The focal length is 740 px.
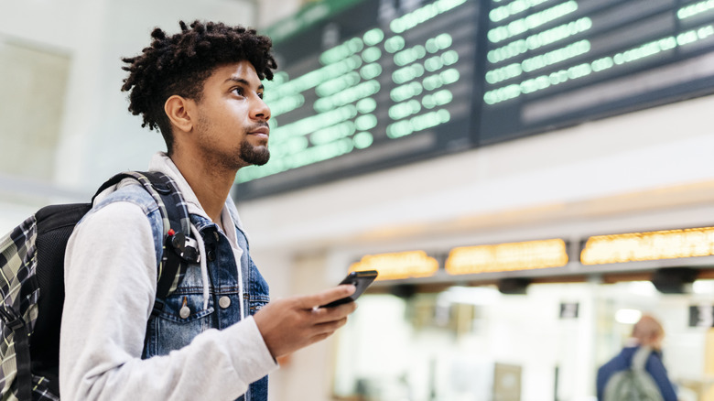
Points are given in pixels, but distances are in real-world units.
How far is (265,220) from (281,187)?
429mm

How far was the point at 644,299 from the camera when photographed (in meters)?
4.99

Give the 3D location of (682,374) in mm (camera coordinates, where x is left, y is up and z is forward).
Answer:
(-2119, -1135, 4824)

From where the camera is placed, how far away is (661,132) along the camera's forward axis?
397 cm

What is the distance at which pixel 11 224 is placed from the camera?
18.7ft

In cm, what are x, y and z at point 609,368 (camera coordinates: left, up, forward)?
(-175, -117, 515)

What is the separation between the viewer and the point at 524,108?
4.66m

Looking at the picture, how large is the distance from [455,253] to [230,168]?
4.70m

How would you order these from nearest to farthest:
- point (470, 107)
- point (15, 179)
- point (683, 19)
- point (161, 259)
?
1. point (161, 259)
2. point (683, 19)
3. point (470, 107)
4. point (15, 179)

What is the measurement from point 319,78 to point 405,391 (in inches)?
114

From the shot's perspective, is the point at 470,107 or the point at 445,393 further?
the point at 445,393

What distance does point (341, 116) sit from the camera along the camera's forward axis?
6.02 metres

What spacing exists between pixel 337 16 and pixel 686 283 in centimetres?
347

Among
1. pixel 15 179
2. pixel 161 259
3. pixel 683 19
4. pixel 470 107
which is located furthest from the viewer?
pixel 15 179

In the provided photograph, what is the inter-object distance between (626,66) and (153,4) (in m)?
4.33

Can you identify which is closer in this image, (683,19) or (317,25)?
(683,19)

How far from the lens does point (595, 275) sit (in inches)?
202

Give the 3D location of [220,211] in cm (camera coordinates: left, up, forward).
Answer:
(28, -2, 152)

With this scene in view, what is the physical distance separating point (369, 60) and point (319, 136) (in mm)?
812

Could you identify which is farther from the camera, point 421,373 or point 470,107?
point 421,373

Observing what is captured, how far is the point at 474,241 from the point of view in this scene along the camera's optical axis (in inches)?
234

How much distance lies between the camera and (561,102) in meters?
4.44

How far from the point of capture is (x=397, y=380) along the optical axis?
6766 millimetres
